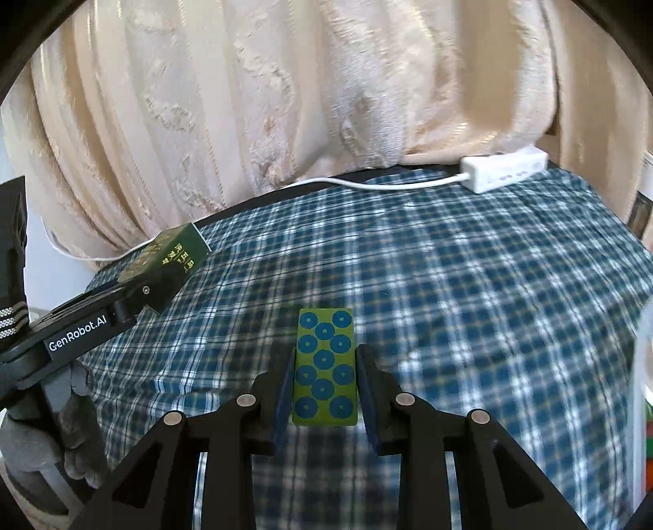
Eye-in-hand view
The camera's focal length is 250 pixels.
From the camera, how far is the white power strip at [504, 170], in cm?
25.6
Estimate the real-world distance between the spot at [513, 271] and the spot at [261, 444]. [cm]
23.1
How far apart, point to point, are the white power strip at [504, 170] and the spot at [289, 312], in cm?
33.5
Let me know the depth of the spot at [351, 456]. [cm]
12.8
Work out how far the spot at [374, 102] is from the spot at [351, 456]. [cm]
34.9
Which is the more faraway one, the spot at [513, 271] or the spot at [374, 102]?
spot at [374, 102]
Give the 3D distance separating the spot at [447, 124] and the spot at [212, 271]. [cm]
40.3
